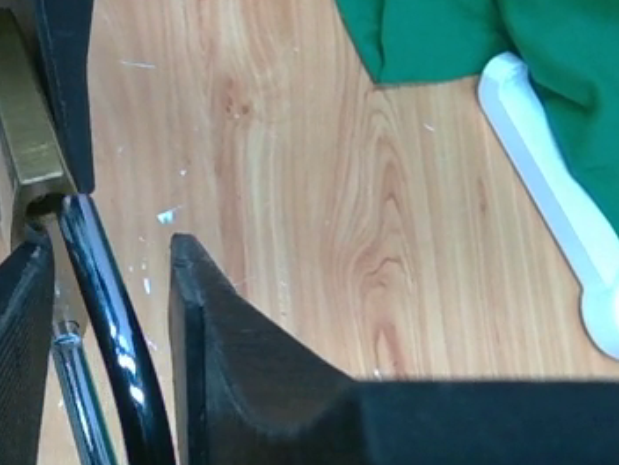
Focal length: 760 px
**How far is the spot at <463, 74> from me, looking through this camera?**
approx. 21.1 inches

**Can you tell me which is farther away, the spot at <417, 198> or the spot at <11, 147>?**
the spot at <417, 198>

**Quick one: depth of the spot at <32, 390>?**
approx. 4.4 inches

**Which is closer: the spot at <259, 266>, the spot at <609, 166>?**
the spot at <259, 266>

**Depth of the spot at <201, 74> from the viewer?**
approx. 18.0 inches

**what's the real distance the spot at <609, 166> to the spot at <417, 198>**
approx. 4.9 inches

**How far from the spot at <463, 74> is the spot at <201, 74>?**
approx. 7.3 inches

